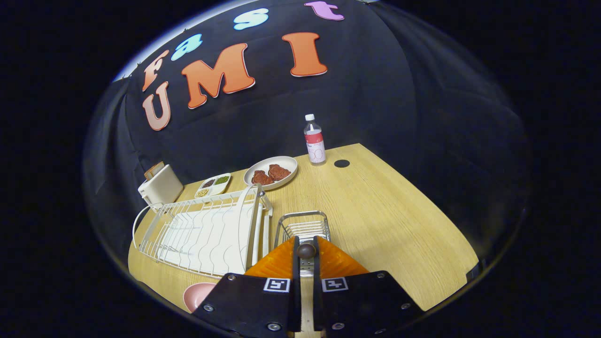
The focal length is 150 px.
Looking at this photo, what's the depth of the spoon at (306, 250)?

about 4.1 inches

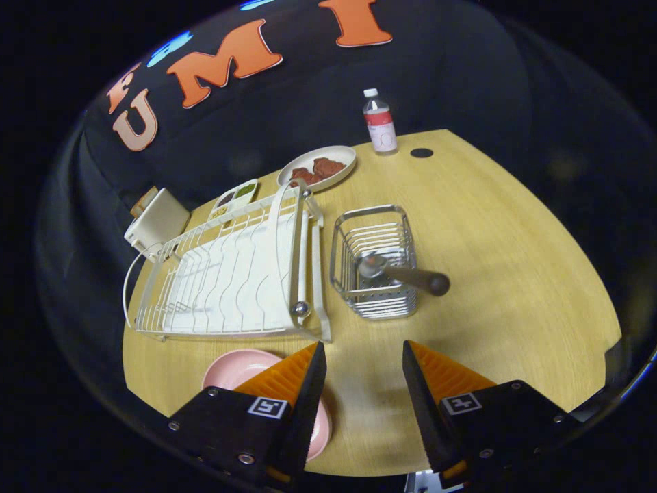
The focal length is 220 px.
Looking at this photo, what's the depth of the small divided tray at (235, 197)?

about 22.2 inches

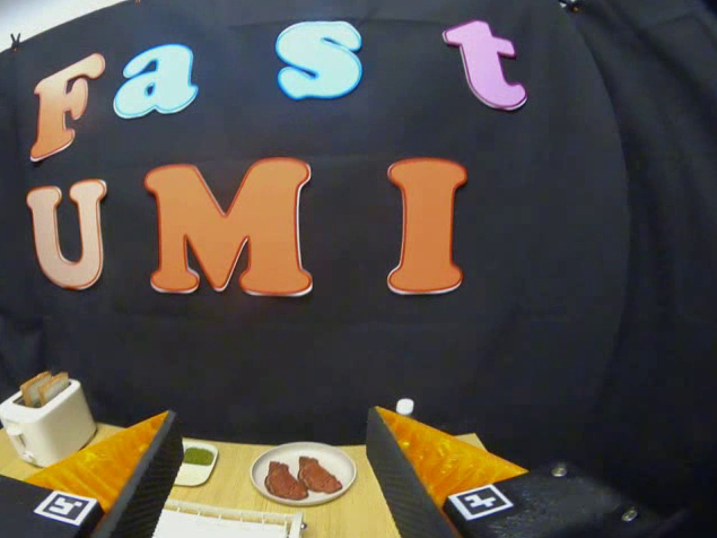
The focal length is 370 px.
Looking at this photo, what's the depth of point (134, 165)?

about 26.3 inches

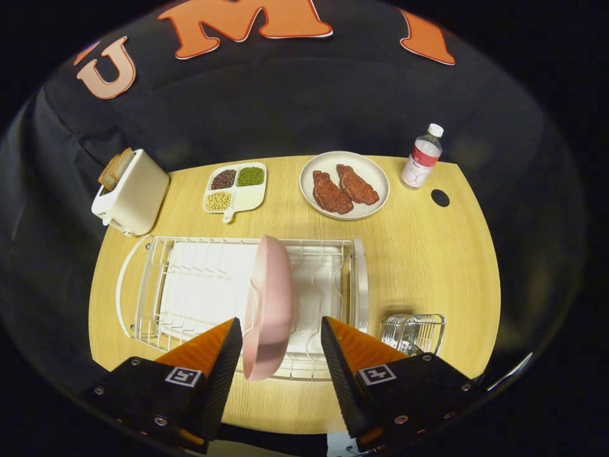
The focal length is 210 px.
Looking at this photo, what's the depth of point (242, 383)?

about 10.3 inches

